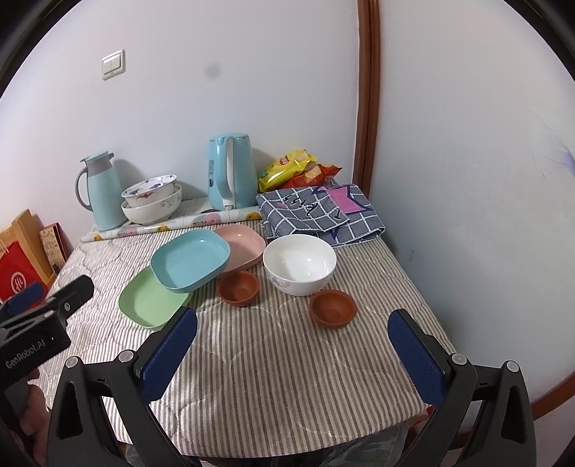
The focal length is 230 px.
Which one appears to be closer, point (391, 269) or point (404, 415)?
point (404, 415)

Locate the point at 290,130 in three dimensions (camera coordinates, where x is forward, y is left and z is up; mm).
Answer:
(656, -7, 325)

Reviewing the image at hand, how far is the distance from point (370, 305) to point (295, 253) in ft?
0.537

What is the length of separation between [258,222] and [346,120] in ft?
1.481

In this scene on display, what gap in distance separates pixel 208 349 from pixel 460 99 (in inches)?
24.95

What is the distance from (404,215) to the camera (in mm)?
572

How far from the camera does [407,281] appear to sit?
394mm

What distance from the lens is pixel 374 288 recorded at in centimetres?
38.2

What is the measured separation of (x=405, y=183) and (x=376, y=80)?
1.124ft

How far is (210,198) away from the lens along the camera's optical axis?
1.973 feet

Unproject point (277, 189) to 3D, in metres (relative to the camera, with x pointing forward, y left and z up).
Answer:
(0.650, 0.028, 0.130)

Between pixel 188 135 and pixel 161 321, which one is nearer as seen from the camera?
pixel 161 321

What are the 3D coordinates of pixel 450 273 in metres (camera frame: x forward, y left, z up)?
(0.402, -0.366, -0.084)

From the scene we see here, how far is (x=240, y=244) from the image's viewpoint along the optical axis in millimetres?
492

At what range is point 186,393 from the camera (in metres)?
0.222

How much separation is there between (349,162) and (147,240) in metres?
0.687

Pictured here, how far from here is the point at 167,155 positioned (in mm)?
613

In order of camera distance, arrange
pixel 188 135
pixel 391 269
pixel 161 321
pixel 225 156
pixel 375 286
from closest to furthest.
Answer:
pixel 161 321 → pixel 375 286 → pixel 391 269 → pixel 225 156 → pixel 188 135

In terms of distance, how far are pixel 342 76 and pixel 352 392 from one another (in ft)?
2.608

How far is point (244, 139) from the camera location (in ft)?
1.756

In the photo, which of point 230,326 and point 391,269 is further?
point 391,269

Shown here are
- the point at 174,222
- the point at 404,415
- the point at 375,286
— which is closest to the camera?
the point at 404,415

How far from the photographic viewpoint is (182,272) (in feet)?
1.200
